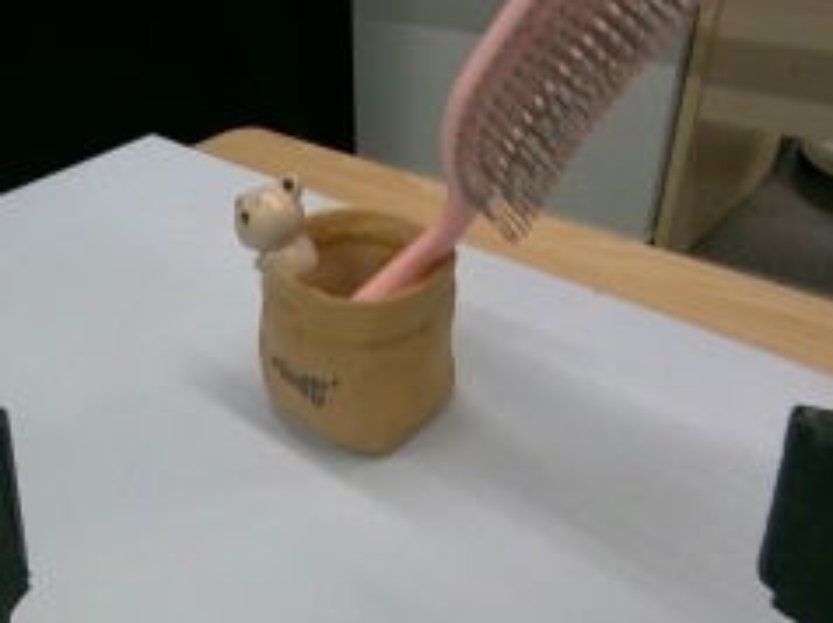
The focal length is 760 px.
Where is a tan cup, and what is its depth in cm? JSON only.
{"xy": [355, 358], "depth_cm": 28.3}
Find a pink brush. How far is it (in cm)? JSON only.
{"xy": [586, 22], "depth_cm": 22.3}
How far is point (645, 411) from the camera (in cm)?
32.4
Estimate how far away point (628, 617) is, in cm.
24.8
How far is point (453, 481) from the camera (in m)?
0.302
